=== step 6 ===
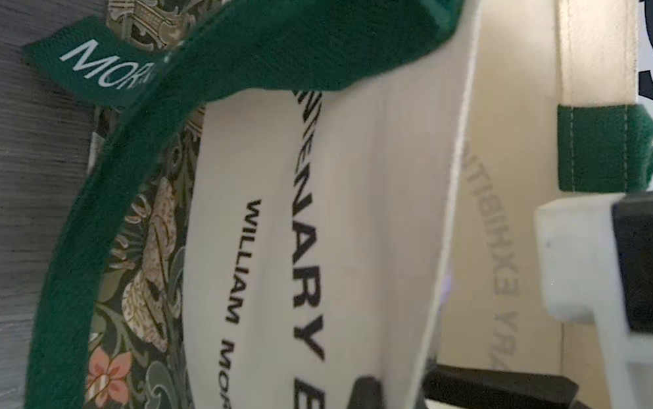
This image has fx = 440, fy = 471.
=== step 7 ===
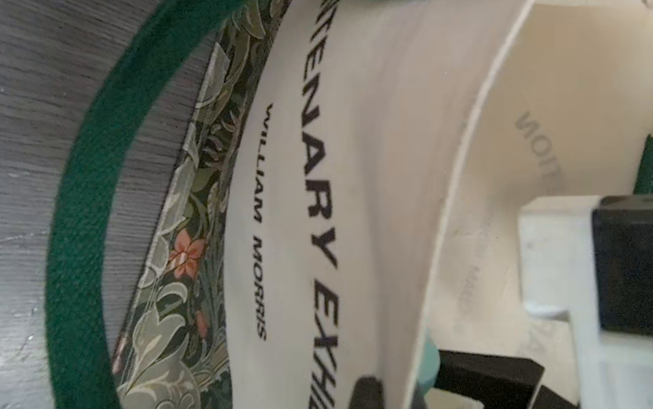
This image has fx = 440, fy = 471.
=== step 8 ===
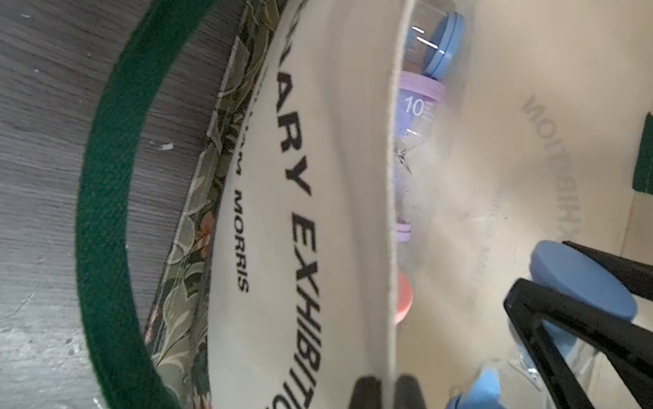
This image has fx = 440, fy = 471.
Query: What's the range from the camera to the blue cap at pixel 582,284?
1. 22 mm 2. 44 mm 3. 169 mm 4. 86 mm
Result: 3
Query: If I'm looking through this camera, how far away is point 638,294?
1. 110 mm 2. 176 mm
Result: 2
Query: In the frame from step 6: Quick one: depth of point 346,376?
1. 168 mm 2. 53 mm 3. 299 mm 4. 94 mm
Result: 4
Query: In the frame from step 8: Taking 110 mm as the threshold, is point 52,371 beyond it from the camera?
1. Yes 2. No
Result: 1
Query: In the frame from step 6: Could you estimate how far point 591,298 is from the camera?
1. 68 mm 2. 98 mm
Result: 2
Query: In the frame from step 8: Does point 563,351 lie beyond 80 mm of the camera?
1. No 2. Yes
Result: 2
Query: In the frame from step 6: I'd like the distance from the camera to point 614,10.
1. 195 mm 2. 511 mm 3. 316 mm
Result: 1
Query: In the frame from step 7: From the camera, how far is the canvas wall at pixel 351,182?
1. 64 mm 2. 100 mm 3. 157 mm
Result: 2
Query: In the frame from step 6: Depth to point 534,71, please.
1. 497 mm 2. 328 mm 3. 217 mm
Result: 3
